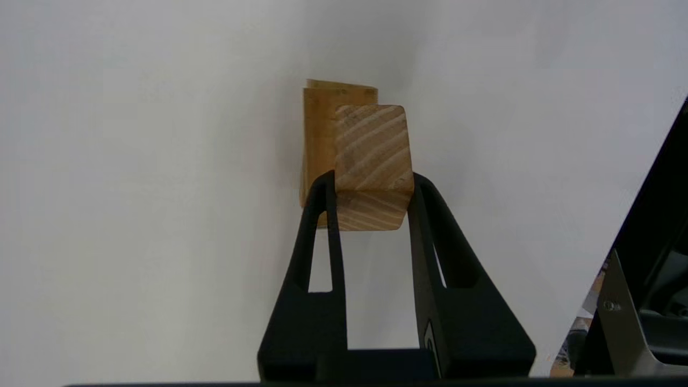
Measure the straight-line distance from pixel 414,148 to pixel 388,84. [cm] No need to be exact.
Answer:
approx. 4cm
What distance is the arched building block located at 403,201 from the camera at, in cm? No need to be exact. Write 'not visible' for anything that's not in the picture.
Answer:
not visible
